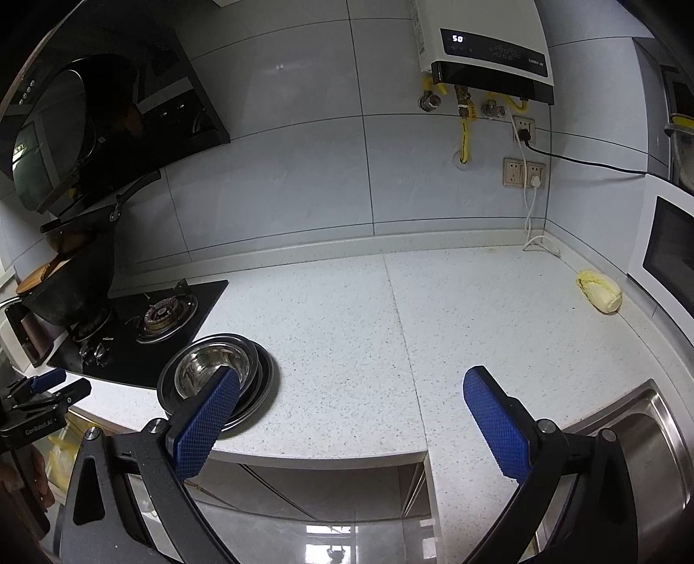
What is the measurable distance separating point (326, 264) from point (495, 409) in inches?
25.11

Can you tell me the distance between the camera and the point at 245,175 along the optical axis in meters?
0.601

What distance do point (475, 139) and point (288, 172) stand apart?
1.621ft

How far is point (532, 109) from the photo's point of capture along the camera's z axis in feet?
1.538

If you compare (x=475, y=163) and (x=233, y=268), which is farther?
(x=233, y=268)

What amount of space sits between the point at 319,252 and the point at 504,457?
26.76 inches

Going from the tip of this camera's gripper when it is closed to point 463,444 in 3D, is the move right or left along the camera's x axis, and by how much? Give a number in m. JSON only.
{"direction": "right", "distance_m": 0.136}

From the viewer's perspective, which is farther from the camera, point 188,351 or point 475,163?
point 475,163

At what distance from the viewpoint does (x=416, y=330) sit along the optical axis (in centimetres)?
44.1

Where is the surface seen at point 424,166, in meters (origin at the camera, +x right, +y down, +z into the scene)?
(0.193, -0.313, 0.599)

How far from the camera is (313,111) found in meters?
0.521

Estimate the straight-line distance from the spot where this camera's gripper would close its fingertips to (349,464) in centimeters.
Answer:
22.0

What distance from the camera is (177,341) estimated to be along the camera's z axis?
1.538ft

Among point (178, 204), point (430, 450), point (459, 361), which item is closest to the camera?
point (430, 450)

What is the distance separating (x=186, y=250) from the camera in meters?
0.706

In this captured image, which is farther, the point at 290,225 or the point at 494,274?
the point at 290,225

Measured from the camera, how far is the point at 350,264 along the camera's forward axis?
0.675 metres

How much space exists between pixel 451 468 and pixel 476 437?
0.169 ft

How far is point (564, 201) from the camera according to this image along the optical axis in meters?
0.549

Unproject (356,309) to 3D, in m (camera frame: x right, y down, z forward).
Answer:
(0.017, 0.037, 0.513)

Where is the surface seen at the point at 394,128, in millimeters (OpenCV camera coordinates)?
(111, -391, 546)

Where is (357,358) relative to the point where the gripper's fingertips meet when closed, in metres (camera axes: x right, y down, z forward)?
(0.013, 0.068, 0.273)

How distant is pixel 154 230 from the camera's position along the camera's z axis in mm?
663

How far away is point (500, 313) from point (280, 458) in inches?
17.42

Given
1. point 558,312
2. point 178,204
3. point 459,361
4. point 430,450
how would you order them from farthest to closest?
point 178,204
point 558,312
point 459,361
point 430,450

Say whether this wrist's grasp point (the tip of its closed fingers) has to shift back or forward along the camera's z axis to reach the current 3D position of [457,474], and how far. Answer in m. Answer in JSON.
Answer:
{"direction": "forward", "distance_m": 0.093}

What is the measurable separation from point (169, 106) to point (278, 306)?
1.861ft
